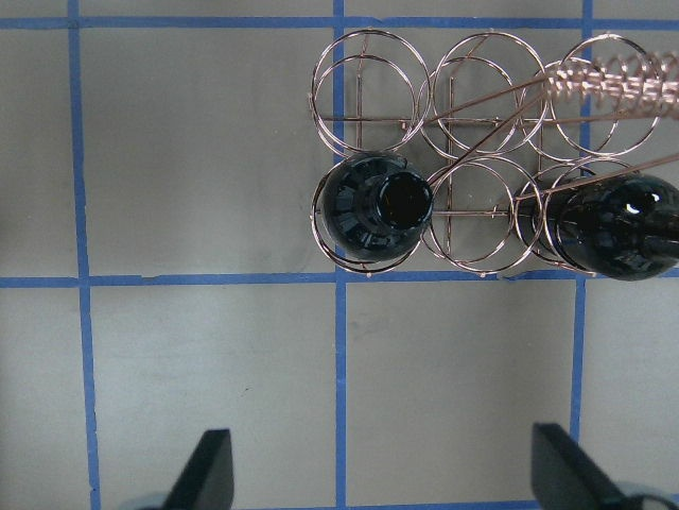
> Please estimate how far the point at (607,330) lies from the point at (257,173).
[A] 37.9 centimeters
[B] 82.5 centimeters
[C] 179.3 centimeters
A
> closer one? the point at (389,230) / the point at (12,207)
[A] the point at (389,230)
[B] the point at (12,207)
A
> So how far away from us is the point at (191,66) in this picture?
[A] 96.8 centimeters
[B] 9.9 centimeters
[C] 45.3 centimeters
[D] 21.2 centimeters
C
> the point at (128,179) further than 90 centimeters from cam
[A] Yes
[B] No
B
